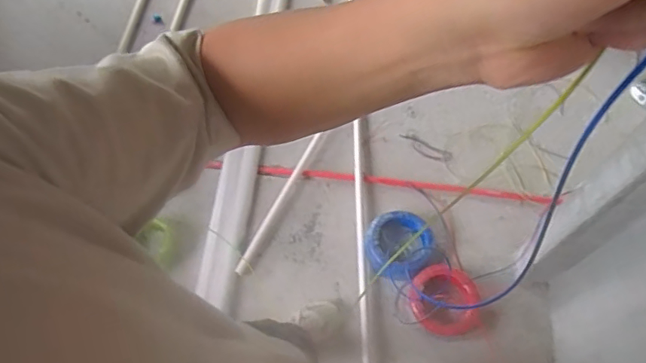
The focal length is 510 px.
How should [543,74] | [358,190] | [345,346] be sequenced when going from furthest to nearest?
[358,190] > [345,346] > [543,74]

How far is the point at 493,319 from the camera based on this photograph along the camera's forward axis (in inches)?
61.41

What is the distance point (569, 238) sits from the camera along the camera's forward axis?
4.225ft

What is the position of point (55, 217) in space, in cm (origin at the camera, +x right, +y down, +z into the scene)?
(-13.0, 1.7, 24.9)

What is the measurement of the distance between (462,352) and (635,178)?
71.4 cm

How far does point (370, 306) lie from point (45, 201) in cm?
139.0

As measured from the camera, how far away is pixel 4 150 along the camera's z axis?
0.766ft

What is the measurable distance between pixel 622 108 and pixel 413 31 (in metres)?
2.036

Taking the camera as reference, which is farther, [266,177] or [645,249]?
[266,177]

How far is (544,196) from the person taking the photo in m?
1.735

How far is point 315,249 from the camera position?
5.424 feet

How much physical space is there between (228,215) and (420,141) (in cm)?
72.6

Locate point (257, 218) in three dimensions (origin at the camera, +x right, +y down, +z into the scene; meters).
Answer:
(-0.223, 0.124, 1.736)

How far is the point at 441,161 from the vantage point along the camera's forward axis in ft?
5.937

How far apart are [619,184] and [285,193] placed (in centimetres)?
101.4

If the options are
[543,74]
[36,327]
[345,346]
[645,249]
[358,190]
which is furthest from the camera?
[358,190]

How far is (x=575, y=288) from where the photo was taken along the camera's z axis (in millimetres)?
1422

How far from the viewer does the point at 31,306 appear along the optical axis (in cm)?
21.7

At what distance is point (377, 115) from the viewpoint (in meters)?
1.898

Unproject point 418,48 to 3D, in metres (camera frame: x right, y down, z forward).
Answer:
(0.047, -0.066, 0.253)

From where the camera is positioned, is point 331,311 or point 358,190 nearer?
point 331,311

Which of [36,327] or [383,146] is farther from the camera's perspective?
[383,146]

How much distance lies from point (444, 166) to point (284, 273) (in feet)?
2.194
